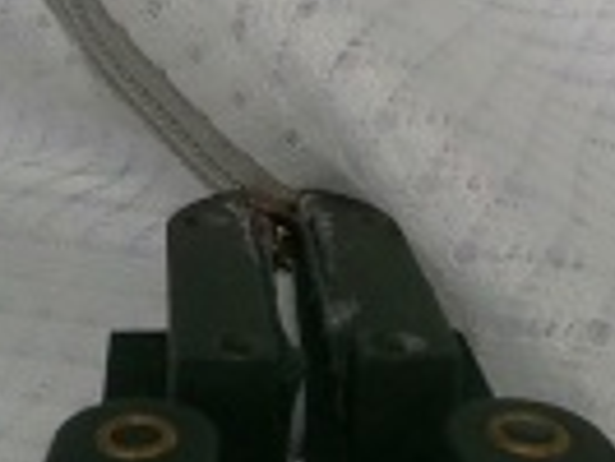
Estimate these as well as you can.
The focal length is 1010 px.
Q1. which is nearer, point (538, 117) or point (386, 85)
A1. Point (386, 85) is nearer.

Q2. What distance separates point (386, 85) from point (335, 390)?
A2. Somewhere around 0.034 m.

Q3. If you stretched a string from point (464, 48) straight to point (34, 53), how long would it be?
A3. approx 0.058 m

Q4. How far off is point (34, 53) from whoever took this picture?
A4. 0.135 m, roughly.

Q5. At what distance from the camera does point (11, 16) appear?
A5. Maybe 0.135 m.

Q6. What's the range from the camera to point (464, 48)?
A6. The depth is 0.117 m.

